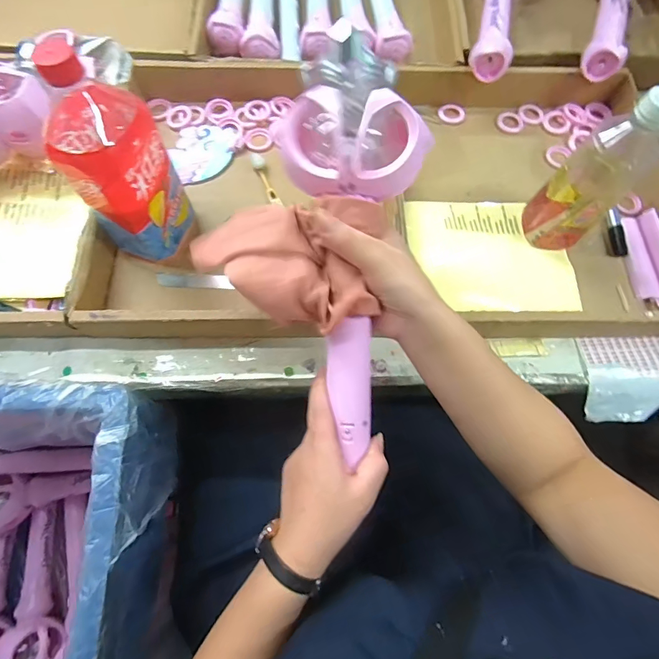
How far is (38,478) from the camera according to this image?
65.8 cm

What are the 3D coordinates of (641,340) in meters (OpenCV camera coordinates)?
(0.369, 0.013, 0.464)

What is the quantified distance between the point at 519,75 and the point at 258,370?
55.9 centimetres

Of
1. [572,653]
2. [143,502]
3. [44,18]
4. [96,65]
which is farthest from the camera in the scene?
[44,18]

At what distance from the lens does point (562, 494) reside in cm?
30.4

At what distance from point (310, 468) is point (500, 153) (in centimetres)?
50.1

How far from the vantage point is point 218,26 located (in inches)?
21.85

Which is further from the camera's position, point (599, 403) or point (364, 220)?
point (599, 403)

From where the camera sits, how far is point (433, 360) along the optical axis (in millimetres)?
316

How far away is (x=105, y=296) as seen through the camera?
1.487 ft

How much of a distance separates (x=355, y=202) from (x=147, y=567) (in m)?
0.47

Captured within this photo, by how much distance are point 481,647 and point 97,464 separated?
13.50 inches

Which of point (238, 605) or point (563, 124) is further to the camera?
point (563, 124)

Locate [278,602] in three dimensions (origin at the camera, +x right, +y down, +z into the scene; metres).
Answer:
(-0.039, 0.209, 0.301)

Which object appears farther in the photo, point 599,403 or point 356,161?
point 599,403

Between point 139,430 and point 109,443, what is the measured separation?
2.8 centimetres

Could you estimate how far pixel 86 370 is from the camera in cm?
42.5

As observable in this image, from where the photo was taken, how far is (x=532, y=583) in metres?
0.26

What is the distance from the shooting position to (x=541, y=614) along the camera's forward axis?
0.747 feet

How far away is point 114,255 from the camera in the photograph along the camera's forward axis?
0.47 metres

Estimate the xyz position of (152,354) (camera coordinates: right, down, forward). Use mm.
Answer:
(-199, 28, 443)

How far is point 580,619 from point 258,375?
1.053 ft

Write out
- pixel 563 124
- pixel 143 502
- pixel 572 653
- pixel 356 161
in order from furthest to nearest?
pixel 563 124 > pixel 143 502 > pixel 356 161 > pixel 572 653
